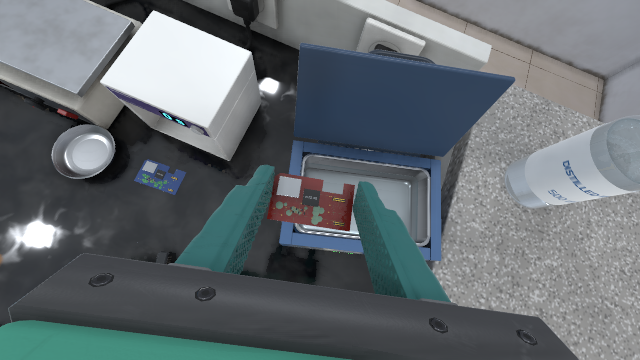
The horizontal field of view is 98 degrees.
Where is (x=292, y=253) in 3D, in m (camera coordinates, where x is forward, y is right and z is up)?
(0.399, -0.039, -0.105)

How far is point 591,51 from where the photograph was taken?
1.458 meters

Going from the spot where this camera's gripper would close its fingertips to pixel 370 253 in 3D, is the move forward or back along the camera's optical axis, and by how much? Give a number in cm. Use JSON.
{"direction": "back", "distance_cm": 6.3}

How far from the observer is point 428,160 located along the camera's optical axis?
1.085ft

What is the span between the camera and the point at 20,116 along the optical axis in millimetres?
408

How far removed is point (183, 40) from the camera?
1.081 feet

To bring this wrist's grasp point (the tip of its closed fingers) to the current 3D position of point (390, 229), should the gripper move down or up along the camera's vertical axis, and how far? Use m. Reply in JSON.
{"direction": "down", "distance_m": 0.018}

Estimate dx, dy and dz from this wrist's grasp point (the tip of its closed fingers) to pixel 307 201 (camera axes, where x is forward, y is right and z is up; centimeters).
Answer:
(0.2, -0.5, -1.0)

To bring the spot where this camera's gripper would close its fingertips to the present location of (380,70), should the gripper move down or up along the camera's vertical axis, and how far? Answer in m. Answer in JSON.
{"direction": "up", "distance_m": 0.095}

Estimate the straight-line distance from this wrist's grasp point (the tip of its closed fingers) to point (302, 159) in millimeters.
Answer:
141

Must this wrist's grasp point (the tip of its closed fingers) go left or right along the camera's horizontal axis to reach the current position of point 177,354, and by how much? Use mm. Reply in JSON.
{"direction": "left", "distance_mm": 22}

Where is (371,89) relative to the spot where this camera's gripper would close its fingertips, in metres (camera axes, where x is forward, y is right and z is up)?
(0.036, 0.049, 0.085)

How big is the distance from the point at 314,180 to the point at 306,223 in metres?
0.033

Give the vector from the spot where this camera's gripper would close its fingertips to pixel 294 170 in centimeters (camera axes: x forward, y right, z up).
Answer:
(10.3, -2.4, 1.7)

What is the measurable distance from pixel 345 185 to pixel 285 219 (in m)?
0.053

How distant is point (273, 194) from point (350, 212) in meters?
0.060

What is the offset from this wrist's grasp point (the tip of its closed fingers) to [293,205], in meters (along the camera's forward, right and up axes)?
(0.001, -0.016, -0.013)

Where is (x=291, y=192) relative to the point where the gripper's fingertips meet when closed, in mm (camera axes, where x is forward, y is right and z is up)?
(2, -17, -3)

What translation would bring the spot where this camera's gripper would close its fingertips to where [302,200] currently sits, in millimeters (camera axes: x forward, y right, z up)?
(1, -9, -9)

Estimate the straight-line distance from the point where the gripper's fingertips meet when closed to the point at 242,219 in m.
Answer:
0.090
